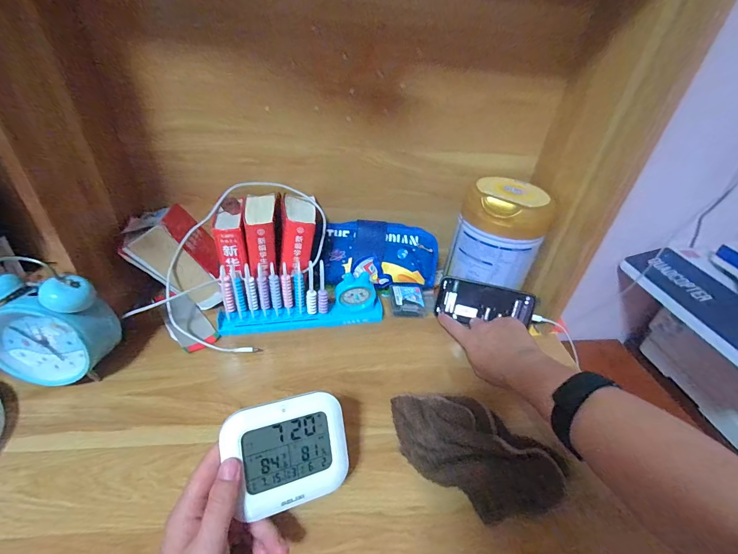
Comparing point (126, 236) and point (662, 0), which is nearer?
point (662, 0)

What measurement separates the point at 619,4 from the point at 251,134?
0.493m

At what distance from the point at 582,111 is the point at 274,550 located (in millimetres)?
611

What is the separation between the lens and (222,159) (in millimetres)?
524

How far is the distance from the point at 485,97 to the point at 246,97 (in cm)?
34.2

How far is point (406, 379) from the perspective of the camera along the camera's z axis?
18.25 inches

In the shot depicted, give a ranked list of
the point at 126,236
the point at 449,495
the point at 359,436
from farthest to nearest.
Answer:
the point at 126,236, the point at 359,436, the point at 449,495

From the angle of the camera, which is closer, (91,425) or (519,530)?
(519,530)

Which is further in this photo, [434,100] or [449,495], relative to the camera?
[434,100]

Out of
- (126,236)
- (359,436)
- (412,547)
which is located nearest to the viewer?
(412,547)

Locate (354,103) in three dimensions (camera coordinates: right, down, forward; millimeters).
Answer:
(-20, -246, 491)

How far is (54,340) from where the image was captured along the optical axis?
39.3 cm

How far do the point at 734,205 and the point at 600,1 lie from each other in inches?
44.50

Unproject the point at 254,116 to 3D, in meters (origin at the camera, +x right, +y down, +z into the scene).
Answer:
(-0.164, -0.230, 0.496)

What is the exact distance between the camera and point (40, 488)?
32.9 cm

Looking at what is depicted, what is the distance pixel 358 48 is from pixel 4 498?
61.2cm

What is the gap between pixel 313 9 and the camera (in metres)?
0.426

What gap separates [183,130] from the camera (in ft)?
1.611

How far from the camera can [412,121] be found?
513 millimetres

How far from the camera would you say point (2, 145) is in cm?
31.9

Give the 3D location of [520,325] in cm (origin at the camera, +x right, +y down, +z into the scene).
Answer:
(19.6, 6.3, 44.5)

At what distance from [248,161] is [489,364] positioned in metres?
0.455

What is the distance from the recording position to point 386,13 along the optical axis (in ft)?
1.425
